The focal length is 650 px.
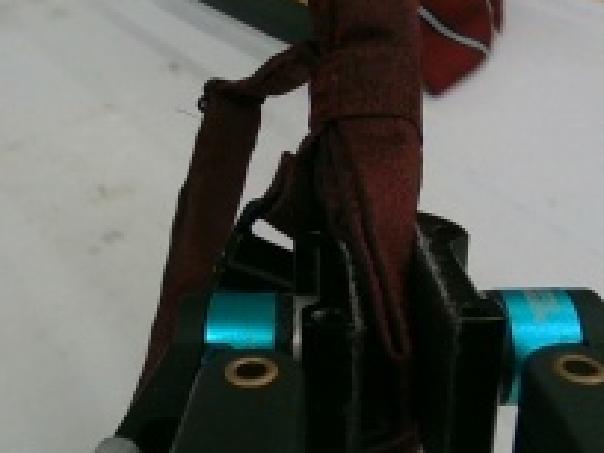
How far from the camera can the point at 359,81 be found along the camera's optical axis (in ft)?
0.322

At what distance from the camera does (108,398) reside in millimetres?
214

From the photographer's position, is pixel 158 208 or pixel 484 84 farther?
pixel 484 84

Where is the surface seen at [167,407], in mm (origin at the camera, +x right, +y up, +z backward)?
(-15, -20, -69)

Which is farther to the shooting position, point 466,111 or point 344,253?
point 466,111

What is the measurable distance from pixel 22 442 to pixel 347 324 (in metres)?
0.168

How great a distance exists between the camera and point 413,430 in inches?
3.60

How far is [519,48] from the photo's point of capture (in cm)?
37.7

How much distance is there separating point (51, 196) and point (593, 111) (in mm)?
267

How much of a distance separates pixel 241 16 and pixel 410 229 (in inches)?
13.91

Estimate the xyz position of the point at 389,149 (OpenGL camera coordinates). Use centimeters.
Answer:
(1.3, 1.1, -9.6)

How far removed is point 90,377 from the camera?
0.723 ft

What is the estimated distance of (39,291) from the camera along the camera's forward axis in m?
0.251

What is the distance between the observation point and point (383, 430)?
92mm

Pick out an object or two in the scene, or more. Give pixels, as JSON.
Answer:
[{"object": "tie", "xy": [362, 113]}]

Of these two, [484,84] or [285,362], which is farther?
[484,84]

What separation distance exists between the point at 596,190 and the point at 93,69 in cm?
28.3

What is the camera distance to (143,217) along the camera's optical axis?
0.922 ft
